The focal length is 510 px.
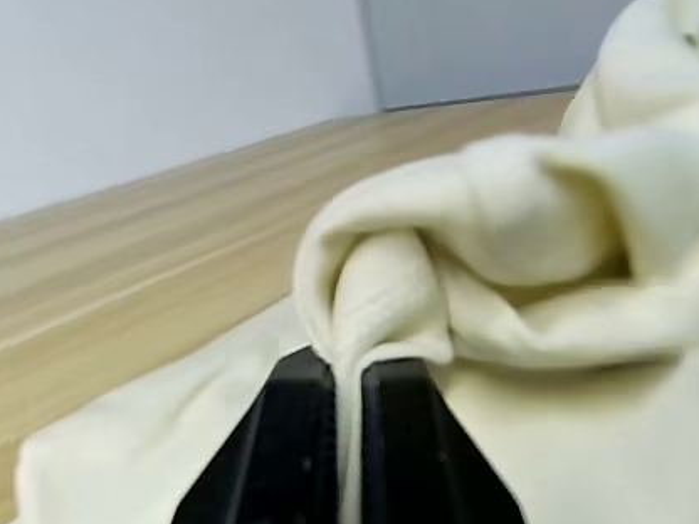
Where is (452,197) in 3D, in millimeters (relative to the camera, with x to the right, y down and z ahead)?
(18, -11, 88)

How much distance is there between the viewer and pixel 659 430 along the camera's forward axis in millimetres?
133

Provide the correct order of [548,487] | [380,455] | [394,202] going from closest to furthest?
[380,455] → [394,202] → [548,487]

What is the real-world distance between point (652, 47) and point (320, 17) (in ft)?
2.724

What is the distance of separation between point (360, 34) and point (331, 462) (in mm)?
985

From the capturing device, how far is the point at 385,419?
0.225 feet

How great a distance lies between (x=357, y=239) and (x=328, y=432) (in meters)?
0.035

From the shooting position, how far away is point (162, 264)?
38.0cm

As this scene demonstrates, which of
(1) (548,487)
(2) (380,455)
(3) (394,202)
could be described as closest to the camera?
(2) (380,455)

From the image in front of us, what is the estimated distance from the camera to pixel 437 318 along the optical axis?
87 millimetres

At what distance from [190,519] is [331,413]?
2.3 centimetres

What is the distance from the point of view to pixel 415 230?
9.0cm

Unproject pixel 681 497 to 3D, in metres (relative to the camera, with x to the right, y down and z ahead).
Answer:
(0.085, 0.060, 0.128)

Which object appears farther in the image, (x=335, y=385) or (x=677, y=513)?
(x=677, y=513)

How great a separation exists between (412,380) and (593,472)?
8.3 cm

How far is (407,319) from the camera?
8.3 centimetres

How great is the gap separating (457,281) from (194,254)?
328 mm

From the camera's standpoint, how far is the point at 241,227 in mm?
448

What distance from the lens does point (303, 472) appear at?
6.2cm

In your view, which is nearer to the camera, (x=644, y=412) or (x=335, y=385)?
(x=335, y=385)

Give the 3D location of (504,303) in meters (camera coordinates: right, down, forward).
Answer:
(0.032, 0.009, 0.105)

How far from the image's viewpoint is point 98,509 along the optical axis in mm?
160
